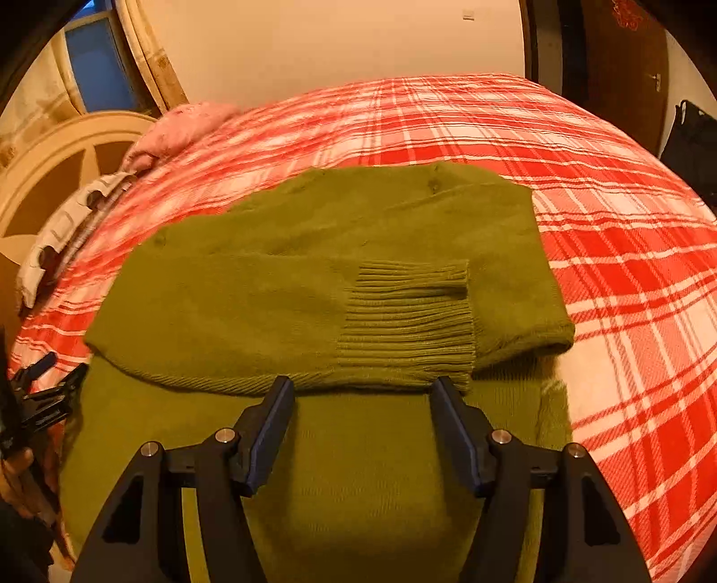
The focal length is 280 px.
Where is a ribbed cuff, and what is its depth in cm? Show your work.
Location: (409, 318)
Edge pixels: (344, 324), (472, 324)
Size in the image = 472 - 344 = 128 px
Actual size ≈ 6.3 cm
Depth = focal length × actual size / size in the image = 280 × 6.3 / 128 = 13.8 cm
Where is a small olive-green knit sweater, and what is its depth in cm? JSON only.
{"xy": [359, 278], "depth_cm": 15.6}
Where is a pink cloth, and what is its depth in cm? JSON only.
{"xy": [183, 126], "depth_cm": 76.7}
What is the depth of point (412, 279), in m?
0.143
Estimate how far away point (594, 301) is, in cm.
12.8
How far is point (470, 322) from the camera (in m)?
0.118
